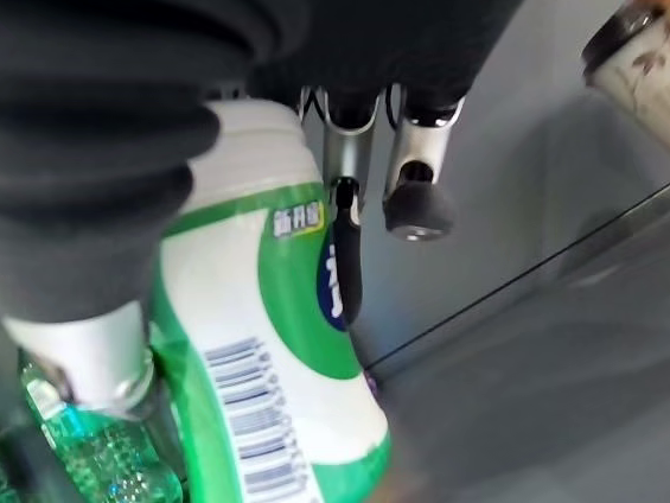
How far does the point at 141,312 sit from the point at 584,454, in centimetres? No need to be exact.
Best guess: 16 centimetres.
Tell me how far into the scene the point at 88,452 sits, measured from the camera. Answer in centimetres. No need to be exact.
24 centimetres, roughly.
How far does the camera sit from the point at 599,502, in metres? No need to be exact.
0.13 metres from the camera.
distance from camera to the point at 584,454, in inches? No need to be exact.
Depth: 6 inches.
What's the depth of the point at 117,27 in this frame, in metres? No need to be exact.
0.04 metres or so.
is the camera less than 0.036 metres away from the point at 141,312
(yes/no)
no
